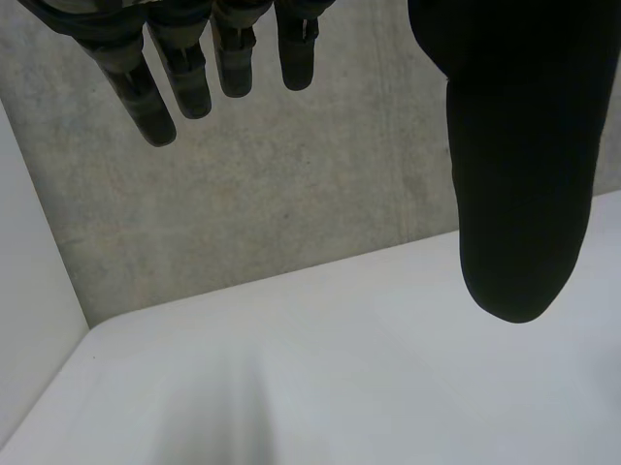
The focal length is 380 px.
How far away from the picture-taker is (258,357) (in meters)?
0.473

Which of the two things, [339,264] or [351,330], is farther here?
[339,264]

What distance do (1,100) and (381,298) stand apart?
607 mm

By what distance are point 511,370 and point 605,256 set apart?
32.4 cm

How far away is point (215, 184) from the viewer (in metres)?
0.618

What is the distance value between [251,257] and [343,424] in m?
0.355

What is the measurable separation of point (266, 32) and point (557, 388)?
1.945 feet

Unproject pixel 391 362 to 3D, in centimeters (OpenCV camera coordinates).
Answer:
(9.2, 14.6, 43.7)

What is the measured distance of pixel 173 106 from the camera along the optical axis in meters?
0.575

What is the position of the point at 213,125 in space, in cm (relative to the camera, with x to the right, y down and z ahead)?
(-15.3, -17.3, 59.5)

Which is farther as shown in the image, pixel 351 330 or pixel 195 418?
pixel 351 330

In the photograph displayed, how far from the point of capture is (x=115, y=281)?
62.2cm

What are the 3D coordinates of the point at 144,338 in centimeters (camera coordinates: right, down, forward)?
(-24.0, 14.8, 54.4)

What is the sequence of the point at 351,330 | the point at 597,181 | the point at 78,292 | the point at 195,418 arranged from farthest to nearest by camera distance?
the point at 597,181, the point at 78,292, the point at 351,330, the point at 195,418

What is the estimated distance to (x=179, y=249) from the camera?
24.82 inches

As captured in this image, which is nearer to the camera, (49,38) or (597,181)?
(49,38)

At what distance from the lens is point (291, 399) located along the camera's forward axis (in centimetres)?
40.2

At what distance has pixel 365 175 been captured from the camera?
66.6cm

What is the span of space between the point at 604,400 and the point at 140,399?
47.0 centimetres

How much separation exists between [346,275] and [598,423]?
37.3 cm

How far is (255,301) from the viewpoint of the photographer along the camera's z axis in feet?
1.974

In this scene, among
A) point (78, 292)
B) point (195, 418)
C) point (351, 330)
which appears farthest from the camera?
point (78, 292)

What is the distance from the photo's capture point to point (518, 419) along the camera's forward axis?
343 mm
